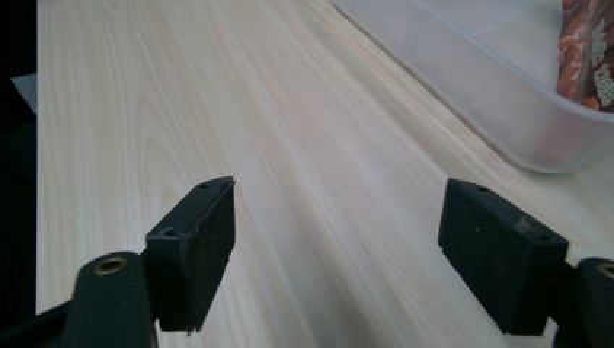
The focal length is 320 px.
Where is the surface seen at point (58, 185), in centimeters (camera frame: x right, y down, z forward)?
(-14.4, 0.7, 18.3)

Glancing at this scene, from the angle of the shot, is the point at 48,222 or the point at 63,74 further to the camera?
the point at 63,74

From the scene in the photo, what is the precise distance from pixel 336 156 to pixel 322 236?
0.047m

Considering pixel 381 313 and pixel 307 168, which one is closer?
pixel 381 313

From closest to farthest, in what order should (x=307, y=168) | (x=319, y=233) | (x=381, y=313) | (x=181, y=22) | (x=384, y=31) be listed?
(x=381, y=313) → (x=319, y=233) → (x=307, y=168) → (x=384, y=31) → (x=181, y=22)

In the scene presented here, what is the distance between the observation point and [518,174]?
157 millimetres

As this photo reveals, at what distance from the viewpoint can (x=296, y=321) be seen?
0.430ft

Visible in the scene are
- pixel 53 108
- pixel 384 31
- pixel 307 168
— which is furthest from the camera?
pixel 53 108

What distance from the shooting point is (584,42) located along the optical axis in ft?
0.534

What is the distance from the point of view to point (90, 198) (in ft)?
0.575

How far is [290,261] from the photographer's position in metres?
0.145

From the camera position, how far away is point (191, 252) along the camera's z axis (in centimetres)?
6.7

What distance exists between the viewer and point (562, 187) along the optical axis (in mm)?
151

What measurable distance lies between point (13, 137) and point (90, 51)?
0.139 metres

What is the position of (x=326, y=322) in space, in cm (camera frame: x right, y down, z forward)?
(0.8, 6.1, 13.0)

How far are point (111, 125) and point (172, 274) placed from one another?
0.179 m

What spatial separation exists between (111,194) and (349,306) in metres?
0.141

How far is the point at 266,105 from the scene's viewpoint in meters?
0.201

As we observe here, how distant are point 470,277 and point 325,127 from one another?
120mm

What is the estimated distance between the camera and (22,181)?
0.860 ft

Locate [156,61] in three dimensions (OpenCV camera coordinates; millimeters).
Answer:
(-114, -85, 238)

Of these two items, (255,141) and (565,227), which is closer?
(565,227)

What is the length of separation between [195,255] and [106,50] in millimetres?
258
